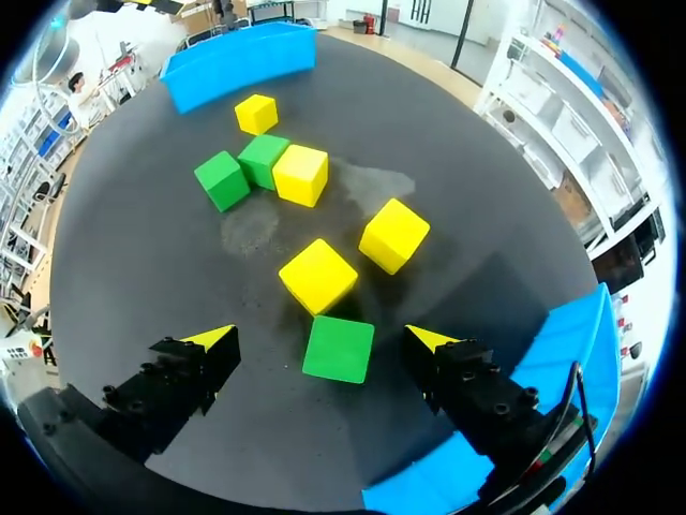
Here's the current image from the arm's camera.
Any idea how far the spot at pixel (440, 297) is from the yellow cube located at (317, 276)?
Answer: 85 mm
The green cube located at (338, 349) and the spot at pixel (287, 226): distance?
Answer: 93 mm
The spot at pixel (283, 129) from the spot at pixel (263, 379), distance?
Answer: 216 mm
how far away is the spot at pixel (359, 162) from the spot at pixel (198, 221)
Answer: 142 mm
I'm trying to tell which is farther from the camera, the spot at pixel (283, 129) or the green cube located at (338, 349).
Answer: the spot at pixel (283, 129)
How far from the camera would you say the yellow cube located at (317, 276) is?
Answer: 112 mm
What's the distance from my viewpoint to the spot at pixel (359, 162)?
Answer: 182 mm
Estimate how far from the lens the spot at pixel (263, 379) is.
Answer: 117 mm
